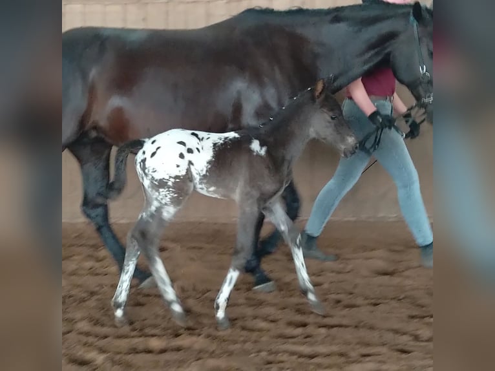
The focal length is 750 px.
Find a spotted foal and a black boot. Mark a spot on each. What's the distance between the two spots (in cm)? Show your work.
Spotted foal: at (225, 177), depth: about 384.9 cm
Black boot: at (314, 249), depth: about 403.3 cm
Difference across the image: about 61.1 cm
Depth difference = 403.3 - 384.9 = 18.4 cm
Total distance = sqrt(difference across the image^2 + depth difference^2) = sqrt(61.1^2 + 18.4^2) = 63.8 cm
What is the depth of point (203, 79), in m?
4.018
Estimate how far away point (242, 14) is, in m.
4.046
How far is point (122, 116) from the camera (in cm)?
402.7
